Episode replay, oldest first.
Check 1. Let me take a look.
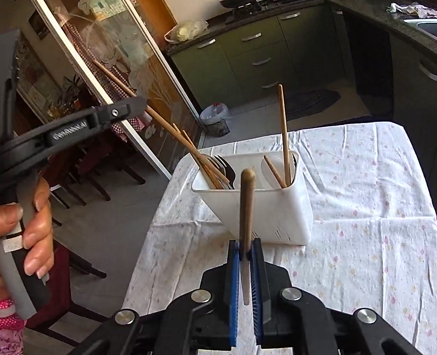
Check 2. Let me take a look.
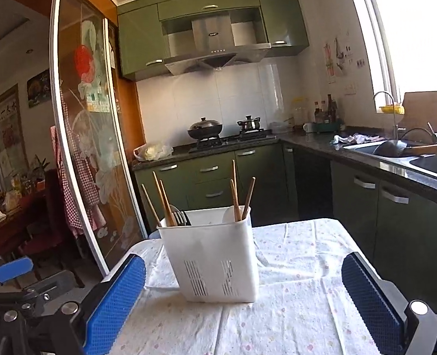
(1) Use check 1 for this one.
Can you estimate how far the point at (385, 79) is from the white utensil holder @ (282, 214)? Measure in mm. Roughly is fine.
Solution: 1089 millimeters
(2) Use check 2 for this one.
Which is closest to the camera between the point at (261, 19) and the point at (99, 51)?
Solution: the point at (99, 51)
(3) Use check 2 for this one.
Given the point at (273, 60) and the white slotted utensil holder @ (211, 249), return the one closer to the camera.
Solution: the white slotted utensil holder @ (211, 249)
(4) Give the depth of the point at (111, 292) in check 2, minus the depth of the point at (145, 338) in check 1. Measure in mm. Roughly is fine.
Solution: 21 millimeters
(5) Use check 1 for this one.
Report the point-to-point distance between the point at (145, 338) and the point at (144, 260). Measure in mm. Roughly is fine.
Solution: 487 millimeters
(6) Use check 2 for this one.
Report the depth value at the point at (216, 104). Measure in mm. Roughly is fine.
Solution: 2468 millimeters
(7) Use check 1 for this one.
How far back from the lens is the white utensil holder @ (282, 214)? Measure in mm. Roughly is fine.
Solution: 307 millimeters
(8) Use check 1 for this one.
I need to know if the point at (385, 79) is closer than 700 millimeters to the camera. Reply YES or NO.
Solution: NO
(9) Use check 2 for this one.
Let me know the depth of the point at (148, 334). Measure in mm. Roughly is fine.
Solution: 333 millimeters
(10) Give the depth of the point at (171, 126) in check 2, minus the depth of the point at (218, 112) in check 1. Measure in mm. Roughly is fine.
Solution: 475 millimeters
